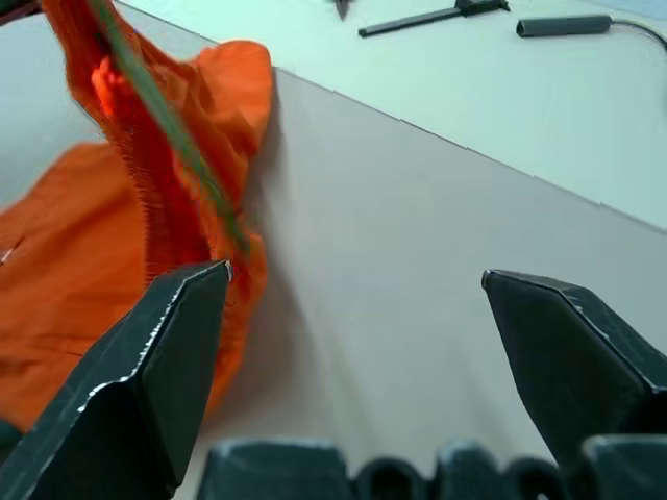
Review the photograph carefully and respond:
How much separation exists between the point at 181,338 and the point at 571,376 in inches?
2.59

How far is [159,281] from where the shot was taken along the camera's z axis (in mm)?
75

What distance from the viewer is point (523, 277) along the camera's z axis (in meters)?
0.090

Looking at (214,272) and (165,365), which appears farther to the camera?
(214,272)

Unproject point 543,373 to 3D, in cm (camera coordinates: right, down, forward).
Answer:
(4.0, 2.4, 7.7)

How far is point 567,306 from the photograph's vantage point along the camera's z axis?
2.79 inches

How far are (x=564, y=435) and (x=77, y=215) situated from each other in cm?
35.9

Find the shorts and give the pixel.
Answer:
(63,314)

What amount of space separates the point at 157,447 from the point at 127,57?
0.195 m

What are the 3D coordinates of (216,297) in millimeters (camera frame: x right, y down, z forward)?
(-24, 11, 89)

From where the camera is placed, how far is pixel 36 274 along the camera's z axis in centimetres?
30.1

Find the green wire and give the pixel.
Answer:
(170, 133)

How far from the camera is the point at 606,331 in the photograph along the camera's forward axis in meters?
0.064

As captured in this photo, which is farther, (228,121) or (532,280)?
(228,121)

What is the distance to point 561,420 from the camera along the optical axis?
0.236 feet

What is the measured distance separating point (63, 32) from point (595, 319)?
0.238 m

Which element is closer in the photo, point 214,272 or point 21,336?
point 214,272

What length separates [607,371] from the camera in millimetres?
61

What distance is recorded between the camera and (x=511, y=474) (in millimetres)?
57
